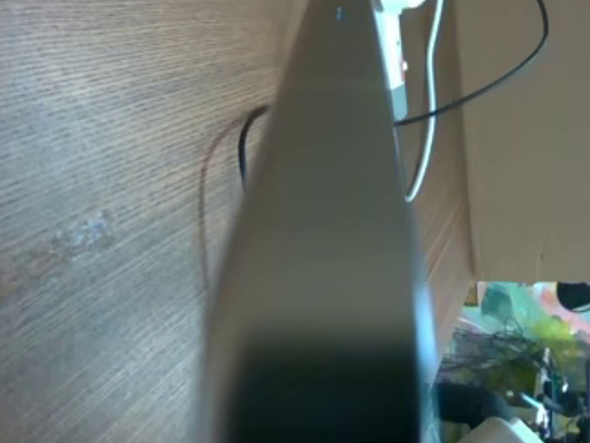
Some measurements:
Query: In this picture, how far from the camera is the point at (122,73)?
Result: about 26.9 centimetres
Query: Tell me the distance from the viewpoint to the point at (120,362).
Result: about 27.1 centimetres
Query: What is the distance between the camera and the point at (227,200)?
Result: about 34.3 centimetres
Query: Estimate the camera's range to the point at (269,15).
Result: about 38.2 centimetres
